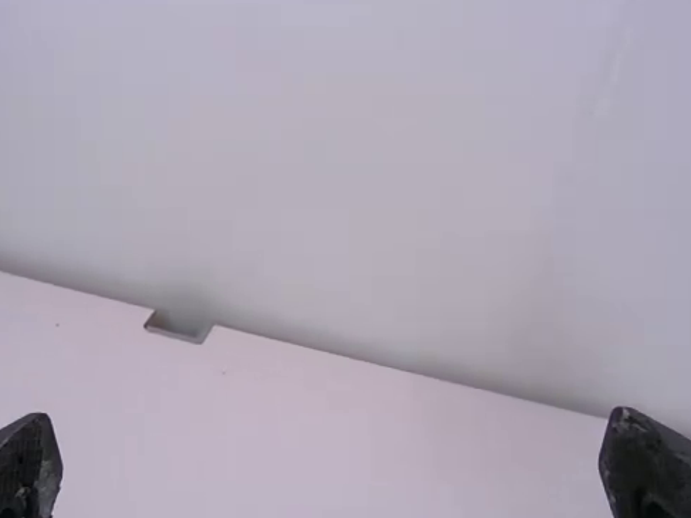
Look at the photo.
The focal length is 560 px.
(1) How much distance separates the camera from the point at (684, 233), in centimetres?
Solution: 44.4
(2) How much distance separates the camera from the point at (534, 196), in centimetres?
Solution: 45.4
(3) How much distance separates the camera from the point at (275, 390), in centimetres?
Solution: 51.0
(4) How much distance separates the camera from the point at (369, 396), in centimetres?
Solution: 52.0
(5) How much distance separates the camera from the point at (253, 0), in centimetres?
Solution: 41.7
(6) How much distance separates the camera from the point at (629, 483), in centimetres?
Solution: 8.9
